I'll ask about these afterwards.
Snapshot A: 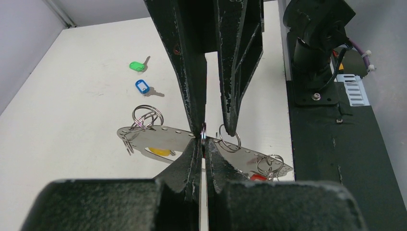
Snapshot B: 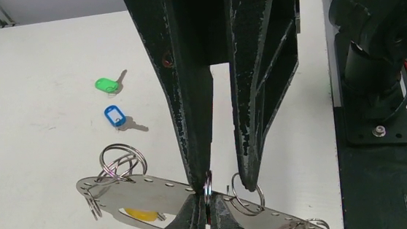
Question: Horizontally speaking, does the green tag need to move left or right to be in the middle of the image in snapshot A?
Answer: right

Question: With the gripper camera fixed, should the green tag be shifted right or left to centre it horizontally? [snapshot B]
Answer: right

